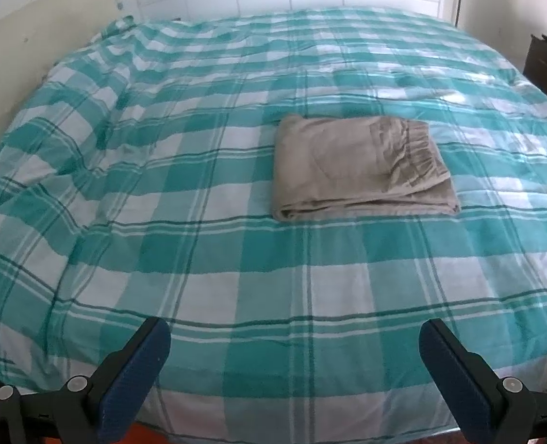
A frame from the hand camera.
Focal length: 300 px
The point at (x=123, y=181) has a depth from the camera of 570 mm.
The teal-and-white checked bed located at (x=199, y=253) sits 436 mm from the camera.
Looking through the camera, the point at (x=48, y=172) is about 480 mm away.
A string stretched from the teal-and-white checked bed located at (x=199, y=253) to the beige pants located at (x=359, y=168) would measure 287 mm.
Looking through the camera, the beige pants located at (x=359, y=168) is about 474 mm away.
Relative to the camera, the point at (x=437, y=427) sits at a depth of 257 mm.
Going straight from the point at (x=504, y=164) to the point at (x=365, y=335) covers 472 mm.
